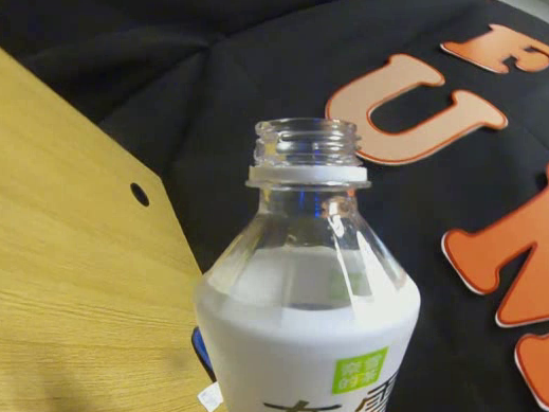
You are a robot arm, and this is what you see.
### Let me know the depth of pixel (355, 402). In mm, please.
around 62 mm

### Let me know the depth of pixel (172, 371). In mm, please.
around 350 mm

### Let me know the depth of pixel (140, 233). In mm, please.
around 535 mm

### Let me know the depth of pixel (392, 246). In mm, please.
around 475 mm

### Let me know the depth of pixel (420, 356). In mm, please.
around 385 mm

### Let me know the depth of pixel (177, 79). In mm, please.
around 750 mm

